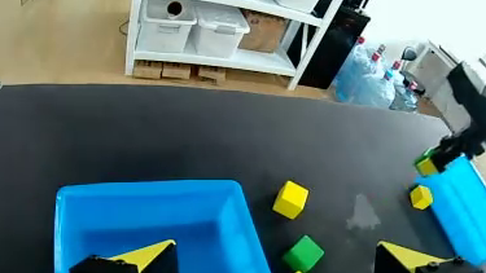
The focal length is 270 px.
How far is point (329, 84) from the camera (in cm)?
204.8
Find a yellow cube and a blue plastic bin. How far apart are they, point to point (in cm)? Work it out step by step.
Yellow cube: pixel (290, 202), depth ≈ 31.7 cm
Blue plastic bin: pixel (468, 212), depth ≈ 38.7 cm
Offset across the image ≈ 32.9 cm
Depth offset = 38.7 − 31.7 = 7.0 cm
Distance = √(offset across the image² + depth offset²) = √(32.9² + 7.0²) = 33.6 cm
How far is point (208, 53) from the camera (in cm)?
148.1
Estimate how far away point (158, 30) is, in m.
1.26
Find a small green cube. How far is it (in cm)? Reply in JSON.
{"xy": [305, 254], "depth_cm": 27.8}
